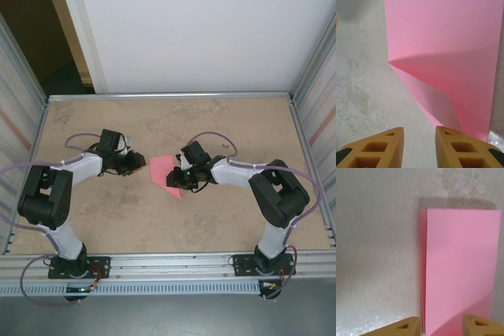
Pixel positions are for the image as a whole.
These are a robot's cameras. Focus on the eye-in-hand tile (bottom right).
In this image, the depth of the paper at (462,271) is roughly 16.2 centimeters.
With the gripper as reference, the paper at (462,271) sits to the right.
